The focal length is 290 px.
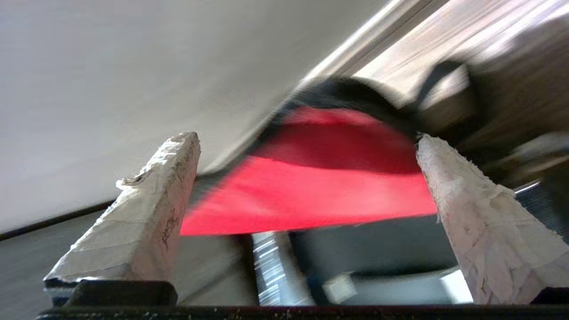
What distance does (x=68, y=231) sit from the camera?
0.554 m

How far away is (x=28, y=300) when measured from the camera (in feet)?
1.609

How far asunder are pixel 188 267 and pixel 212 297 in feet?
0.309

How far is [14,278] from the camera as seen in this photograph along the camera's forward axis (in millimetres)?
492

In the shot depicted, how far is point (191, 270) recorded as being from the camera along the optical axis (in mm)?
667

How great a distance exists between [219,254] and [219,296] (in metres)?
0.098

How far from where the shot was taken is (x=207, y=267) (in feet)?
2.270

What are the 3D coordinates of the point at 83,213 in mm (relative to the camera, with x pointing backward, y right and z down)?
(-579, -416, 108)

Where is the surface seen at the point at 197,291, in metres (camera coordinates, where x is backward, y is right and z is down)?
(-0.664, -0.209, 0.305)

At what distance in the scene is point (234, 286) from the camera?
0.720m

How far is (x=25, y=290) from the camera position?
493 mm

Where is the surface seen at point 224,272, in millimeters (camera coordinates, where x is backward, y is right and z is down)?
(-715, -155, 280)

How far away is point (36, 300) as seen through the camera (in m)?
0.496

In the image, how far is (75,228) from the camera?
564 millimetres
